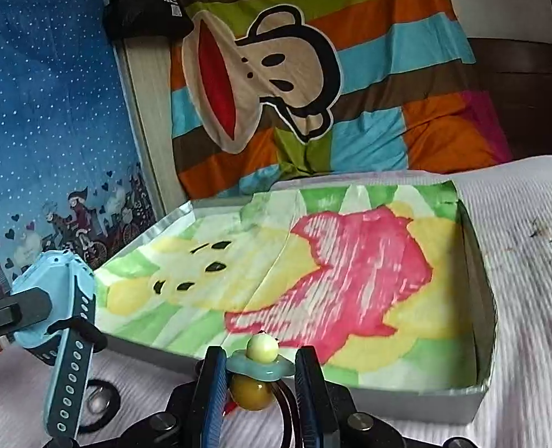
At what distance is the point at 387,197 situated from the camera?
355mm

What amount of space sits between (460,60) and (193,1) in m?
1.176

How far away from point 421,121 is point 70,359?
1252 mm

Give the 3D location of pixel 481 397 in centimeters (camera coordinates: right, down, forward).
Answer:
(10.3, 8.1, 13.0)

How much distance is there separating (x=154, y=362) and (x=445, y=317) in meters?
0.215

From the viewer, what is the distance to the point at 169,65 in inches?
53.72

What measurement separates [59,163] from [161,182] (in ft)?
1.736

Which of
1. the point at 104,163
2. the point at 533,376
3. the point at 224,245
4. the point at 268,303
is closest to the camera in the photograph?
the point at 533,376

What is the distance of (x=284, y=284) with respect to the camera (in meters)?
0.301

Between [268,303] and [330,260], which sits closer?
[268,303]

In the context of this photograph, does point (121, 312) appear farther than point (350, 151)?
No

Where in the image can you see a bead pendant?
(259, 368)

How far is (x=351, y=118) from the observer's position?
124.4 cm

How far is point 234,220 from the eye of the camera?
42.8 centimetres

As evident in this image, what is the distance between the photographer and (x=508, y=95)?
114.5 centimetres

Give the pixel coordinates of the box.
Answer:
[476,385]

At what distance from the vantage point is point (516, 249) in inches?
10.21

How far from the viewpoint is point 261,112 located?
1.278 m

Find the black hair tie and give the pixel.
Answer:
(101, 404)

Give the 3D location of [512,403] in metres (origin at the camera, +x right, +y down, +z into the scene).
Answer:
(0.138, 0.095, 0.139)
